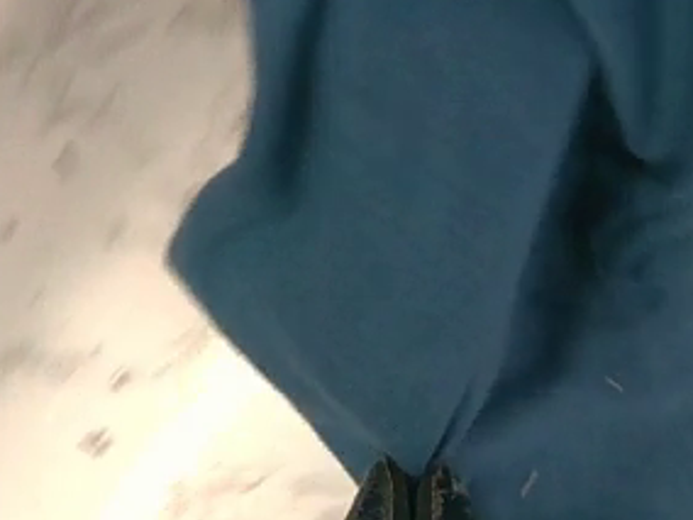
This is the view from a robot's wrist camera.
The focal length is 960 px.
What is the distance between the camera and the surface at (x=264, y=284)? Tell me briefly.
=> It's 6.9 in away.
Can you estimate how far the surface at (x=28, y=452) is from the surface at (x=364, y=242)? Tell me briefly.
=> 9.0 in
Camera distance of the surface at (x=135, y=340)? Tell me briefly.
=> The surface at (x=135, y=340) sits about 13.7 in away.
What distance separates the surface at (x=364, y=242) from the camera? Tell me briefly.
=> 6.8 in from the camera.
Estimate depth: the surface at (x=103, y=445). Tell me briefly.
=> Estimated at 13.7 in.
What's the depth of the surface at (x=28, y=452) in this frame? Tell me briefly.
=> Close to 13.9 in.
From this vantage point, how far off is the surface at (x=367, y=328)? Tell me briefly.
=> Estimated at 6.8 in.
